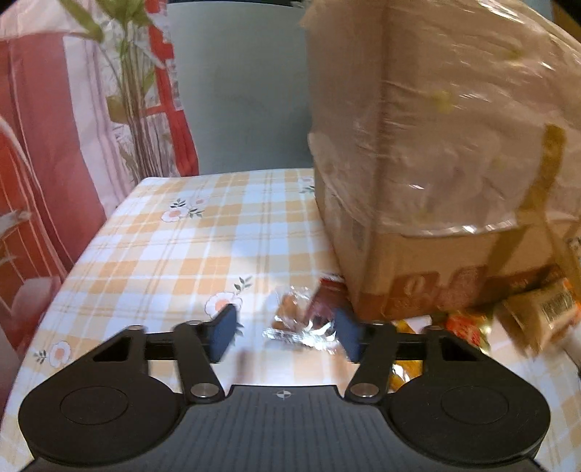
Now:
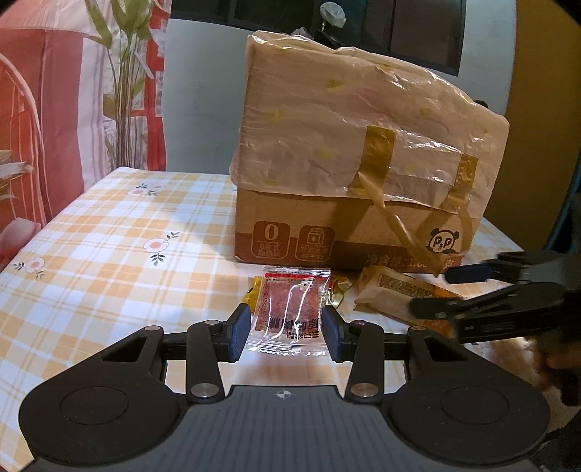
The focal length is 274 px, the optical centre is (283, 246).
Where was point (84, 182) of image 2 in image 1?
[104, 208]
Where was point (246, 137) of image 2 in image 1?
[393, 144]
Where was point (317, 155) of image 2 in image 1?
[493, 169]
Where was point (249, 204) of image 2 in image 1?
[387, 253]
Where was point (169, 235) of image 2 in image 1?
[238, 284]
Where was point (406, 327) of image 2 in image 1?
[550, 370]
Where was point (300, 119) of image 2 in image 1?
[475, 109]
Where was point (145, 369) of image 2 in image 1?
on the gripper
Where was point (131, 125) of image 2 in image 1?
[149, 125]
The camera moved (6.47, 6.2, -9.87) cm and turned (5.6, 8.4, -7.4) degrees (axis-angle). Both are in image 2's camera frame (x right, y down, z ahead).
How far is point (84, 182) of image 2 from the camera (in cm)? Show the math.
In image 1: (104, 208)
Lens distortion: too large to triangulate
Estimated depth ~ 43.7 cm
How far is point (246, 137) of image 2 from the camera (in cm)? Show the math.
In image 1: (393, 144)
Lens distortion: too large to triangulate
Estimated depth ~ 21.2 cm
